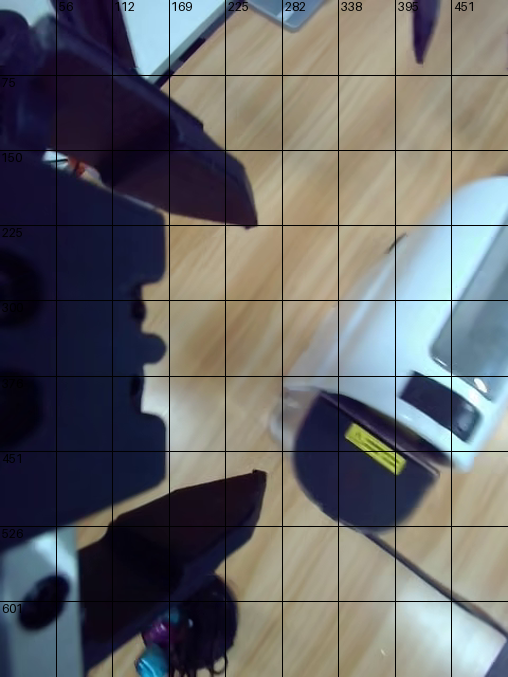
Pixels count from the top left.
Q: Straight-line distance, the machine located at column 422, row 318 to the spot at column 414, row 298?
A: About 19 millimeters
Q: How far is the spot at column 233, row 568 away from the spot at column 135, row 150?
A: About 424 millimeters
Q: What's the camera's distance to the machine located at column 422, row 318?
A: About 198 millimeters
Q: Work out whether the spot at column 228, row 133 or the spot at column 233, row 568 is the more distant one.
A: The spot at column 228, row 133
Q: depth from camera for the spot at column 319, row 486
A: About 223 millimeters
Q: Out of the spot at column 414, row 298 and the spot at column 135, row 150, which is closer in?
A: The spot at column 135, row 150
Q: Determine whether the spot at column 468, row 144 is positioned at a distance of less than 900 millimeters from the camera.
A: Yes
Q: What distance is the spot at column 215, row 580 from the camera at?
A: About 359 millimeters
